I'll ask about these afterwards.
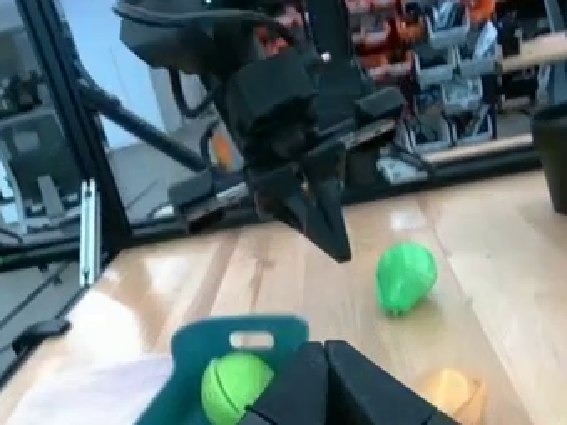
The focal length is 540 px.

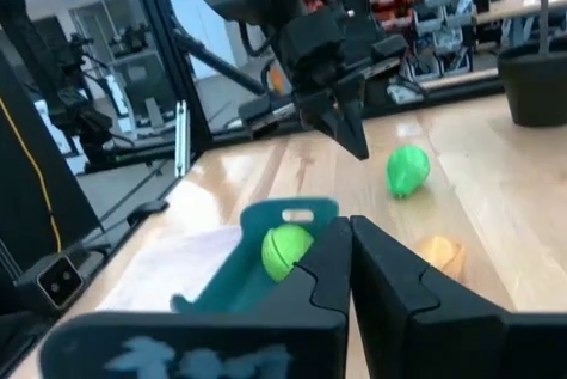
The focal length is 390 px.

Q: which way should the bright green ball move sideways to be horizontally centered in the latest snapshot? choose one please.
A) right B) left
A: B
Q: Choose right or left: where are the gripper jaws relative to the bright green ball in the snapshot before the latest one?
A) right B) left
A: B
